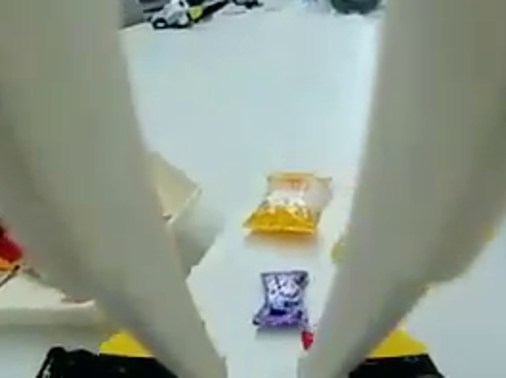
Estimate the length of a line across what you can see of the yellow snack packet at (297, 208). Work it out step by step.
Actual span ≈ 4.1 cm
Edge pixels: (263, 195), (320, 218)
Apparent span = √((320 − 263)² + (218 − 195)²) = 61 px
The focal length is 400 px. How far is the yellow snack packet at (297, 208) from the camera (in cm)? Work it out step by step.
Depth = focal length × actual span / apparent span = 400 × 4.1 / 61 = 26.9 cm
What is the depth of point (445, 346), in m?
0.164
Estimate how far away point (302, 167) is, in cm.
34.0
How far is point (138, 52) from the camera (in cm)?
86.8
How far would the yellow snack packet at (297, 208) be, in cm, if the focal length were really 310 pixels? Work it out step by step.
Depth = focal length × actual span / apparent span = 310 × 4.1 / 61 = 20.8 cm
